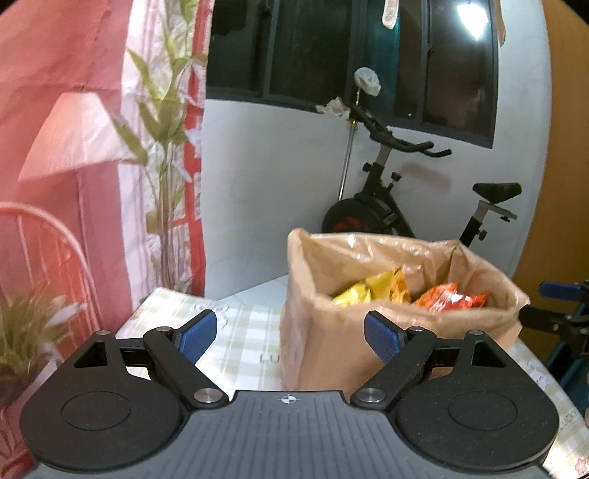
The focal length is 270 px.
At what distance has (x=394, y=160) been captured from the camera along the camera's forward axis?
1504 mm

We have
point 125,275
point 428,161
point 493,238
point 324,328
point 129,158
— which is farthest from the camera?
point 428,161

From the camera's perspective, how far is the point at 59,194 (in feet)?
0.932

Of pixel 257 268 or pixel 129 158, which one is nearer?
pixel 129 158

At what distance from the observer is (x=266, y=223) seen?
1431mm

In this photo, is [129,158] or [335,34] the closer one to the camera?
[129,158]

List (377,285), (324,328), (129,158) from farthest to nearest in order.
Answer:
(129,158) > (377,285) > (324,328)

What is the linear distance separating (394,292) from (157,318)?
0.437 metres

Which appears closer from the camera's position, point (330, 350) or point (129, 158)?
point (330, 350)

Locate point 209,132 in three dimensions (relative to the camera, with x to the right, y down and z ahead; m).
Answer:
(-0.326, -0.474, 1.026)

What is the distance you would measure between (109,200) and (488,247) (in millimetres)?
1553

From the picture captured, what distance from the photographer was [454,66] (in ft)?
3.704

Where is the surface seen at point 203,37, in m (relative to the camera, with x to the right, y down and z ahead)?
(-0.240, -0.595, 0.576)

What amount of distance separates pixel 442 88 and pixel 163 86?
60.36 inches

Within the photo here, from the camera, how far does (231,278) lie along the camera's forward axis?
1393 mm

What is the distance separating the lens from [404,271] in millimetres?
412

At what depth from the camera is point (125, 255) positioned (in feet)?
1.595

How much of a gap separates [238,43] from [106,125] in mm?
1137

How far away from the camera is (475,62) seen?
1013 millimetres

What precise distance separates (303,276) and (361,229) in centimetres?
125.0

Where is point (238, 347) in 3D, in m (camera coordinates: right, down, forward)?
(-0.089, 0.174, 0.457)

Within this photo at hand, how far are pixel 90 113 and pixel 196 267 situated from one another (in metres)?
0.590

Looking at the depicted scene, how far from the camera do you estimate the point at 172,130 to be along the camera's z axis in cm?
57.8
